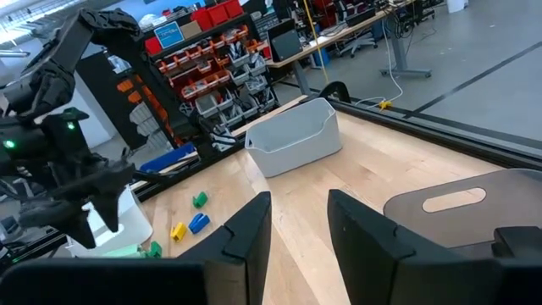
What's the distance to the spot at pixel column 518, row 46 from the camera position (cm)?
250.2 centimeters
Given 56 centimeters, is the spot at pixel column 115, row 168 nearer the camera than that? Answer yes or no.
yes
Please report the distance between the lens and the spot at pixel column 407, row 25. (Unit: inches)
117.7 inches
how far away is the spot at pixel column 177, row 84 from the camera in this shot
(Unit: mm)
2332 millimeters
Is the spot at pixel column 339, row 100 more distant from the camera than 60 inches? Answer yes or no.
no
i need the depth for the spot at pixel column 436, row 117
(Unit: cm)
207.2 centimeters
